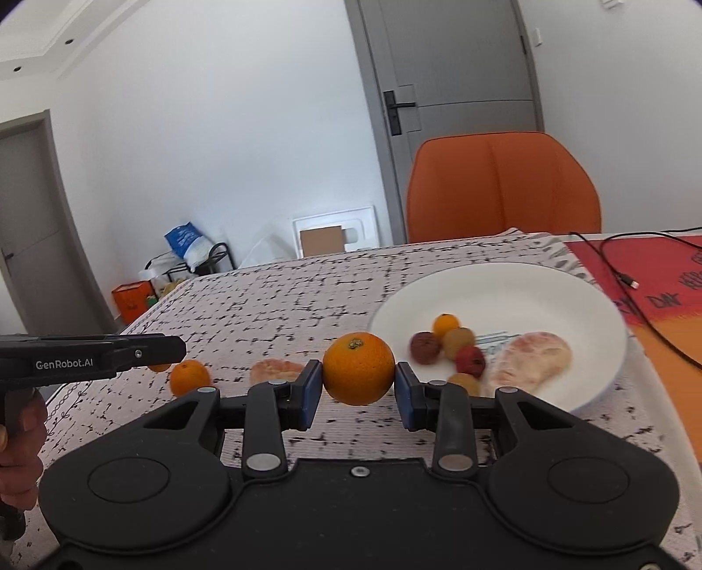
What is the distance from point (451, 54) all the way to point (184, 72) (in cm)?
154.4

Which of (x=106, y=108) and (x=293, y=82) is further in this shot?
(x=106, y=108)

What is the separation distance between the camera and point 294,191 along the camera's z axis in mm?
1744

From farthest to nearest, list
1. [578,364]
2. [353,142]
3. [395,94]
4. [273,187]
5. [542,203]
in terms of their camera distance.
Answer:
[273,187], [353,142], [395,94], [542,203], [578,364]

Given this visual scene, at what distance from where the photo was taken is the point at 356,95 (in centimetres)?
145.4

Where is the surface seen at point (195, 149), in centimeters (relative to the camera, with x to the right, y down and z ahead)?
(-100.8, -85.3, 169.2)

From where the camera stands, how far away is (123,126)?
5.383ft

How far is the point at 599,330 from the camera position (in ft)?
0.68

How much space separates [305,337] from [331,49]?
1.63 metres

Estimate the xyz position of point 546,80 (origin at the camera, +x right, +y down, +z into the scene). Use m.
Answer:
(0.891, -1.001, 1.144)

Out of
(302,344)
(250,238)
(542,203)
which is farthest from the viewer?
(250,238)

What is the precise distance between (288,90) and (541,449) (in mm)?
1841

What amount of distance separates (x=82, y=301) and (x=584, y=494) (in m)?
3.03

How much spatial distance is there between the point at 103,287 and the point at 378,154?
248.5cm

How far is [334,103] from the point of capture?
1488mm

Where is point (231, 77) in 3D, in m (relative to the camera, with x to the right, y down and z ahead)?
(-0.729, -1.198, 1.465)

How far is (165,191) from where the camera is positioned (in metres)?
1.84

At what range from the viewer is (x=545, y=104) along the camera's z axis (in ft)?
4.08

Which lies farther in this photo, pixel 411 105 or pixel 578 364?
pixel 411 105

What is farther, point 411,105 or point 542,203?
point 411,105

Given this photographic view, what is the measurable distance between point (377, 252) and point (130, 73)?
7.710 feet

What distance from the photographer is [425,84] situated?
137.1cm

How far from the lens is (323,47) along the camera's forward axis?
134.6 centimetres
